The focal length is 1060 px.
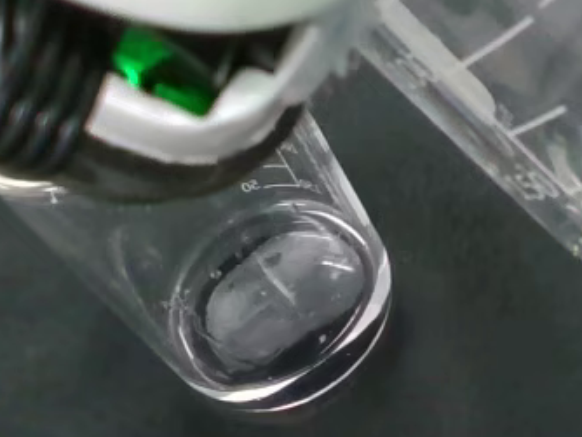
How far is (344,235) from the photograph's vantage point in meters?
0.286

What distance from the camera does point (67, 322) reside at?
0.320 m

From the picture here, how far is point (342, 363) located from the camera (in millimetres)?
272

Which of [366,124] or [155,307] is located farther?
[366,124]

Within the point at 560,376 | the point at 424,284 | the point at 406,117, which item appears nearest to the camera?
the point at 560,376

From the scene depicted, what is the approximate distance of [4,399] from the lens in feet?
1.021

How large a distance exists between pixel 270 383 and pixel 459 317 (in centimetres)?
5.1

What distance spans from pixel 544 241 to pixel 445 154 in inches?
1.77

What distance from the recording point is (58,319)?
0.323m

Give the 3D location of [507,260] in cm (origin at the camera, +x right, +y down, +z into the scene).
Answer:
(5.7, 1.1, 27.5)

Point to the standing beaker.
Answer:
[265, 295]

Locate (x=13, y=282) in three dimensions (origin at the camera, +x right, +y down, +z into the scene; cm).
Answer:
(-8.5, 2.0, 33.9)

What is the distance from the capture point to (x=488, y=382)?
0.841 feet

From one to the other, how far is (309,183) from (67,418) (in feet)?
0.305

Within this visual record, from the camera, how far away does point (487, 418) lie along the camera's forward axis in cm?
25.0

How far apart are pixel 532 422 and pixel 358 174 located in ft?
0.322

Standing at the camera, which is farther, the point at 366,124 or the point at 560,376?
the point at 366,124

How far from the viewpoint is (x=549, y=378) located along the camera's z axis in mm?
251
